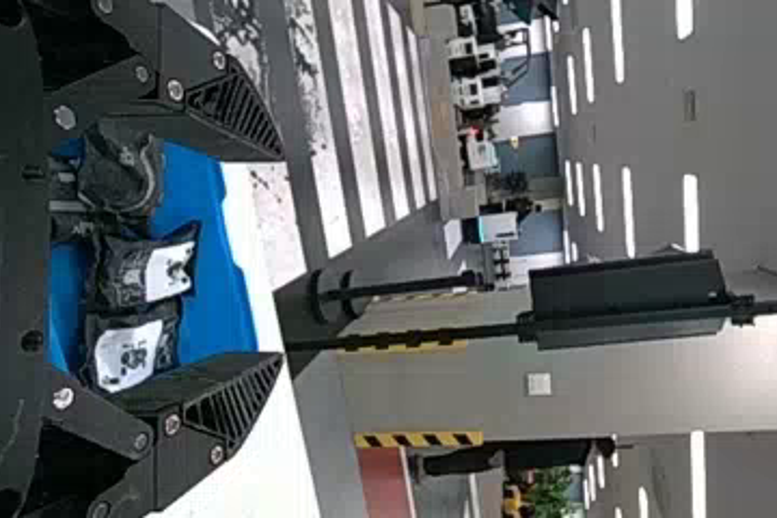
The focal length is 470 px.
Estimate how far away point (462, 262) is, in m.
8.790
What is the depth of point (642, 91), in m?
5.590
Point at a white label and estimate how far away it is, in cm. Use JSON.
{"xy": [126, 346], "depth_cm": 42.1}
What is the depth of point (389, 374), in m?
2.766
